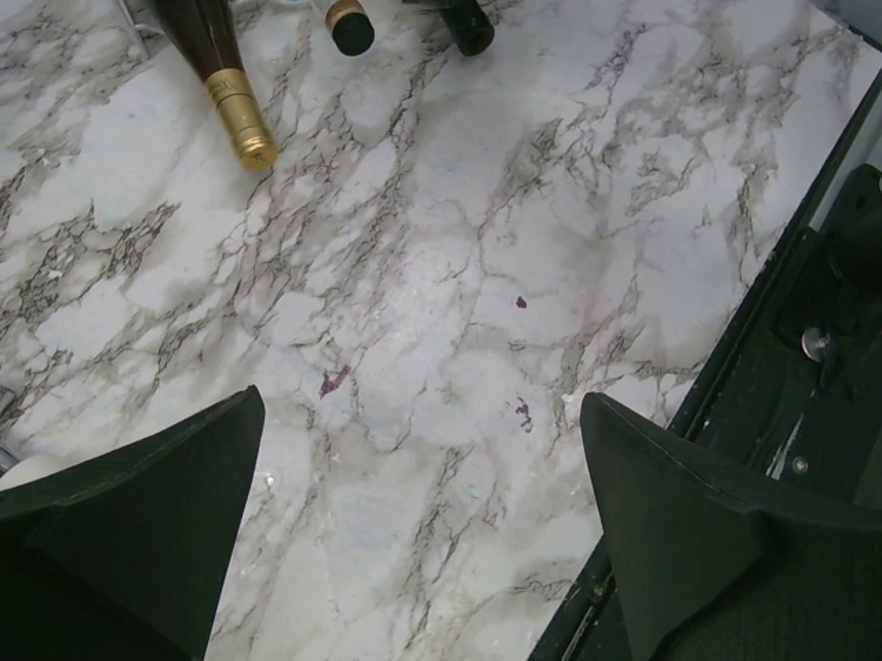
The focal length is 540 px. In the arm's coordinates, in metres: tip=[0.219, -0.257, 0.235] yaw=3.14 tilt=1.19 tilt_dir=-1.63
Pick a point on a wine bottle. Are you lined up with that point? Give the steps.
Wine bottle: at (197, 26)
Going straight down, the gripper lands at: (390, 469)
Offset right in the image ≈ -0.141 m
Offset up in the image ≈ 0.288 m
Image right, in the arm's axes = (cos(yaw), sin(yaw)) = (cos(3.14), sin(3.14)) = (-1.000, 0.002)
Image up, in the arm's axes = (-sin(yaw), cos(yaw)) = (-0.002, -1.000)
Move = offset right * image right + offset up * image up = -0.141 * (-1.000, 0.002) + 0.288 * (-0.002, -1.000) = (0.140, -0.288) m
New position = tip + move = (0.219, -0.257) + (0.140, -0.288) = (0.359, -0.545) m
Distance to move = sqrt(0.140^2 + (-0.288)^2) = 0.320 m
Lined up (within 0.02 m)? 0.320 >= 0.02, so no
